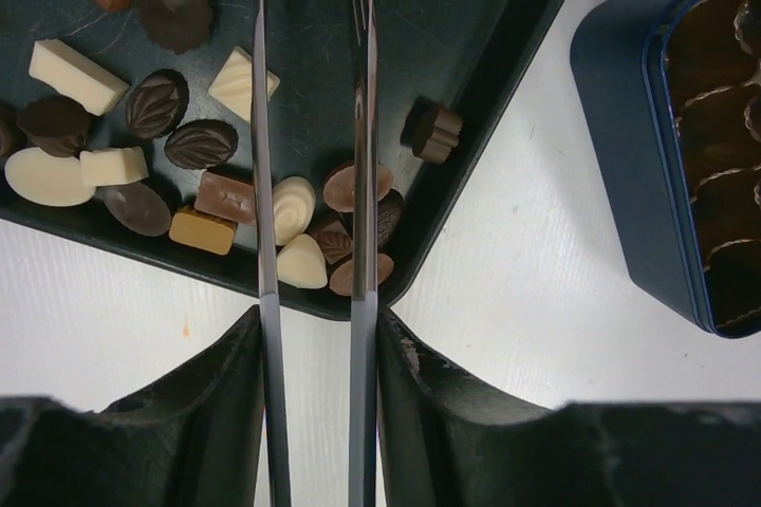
Input: Camera view: the chocolate located at column 159, row 97 left or right of the gripper? Tell me briefly.
Output: Left, as far as I can tell.
Input: Tell me the gap between the fingertips and the tray located at column 458, row 50. Give it in m. Tell me briefly.
Output: Roughly 0.157 m.
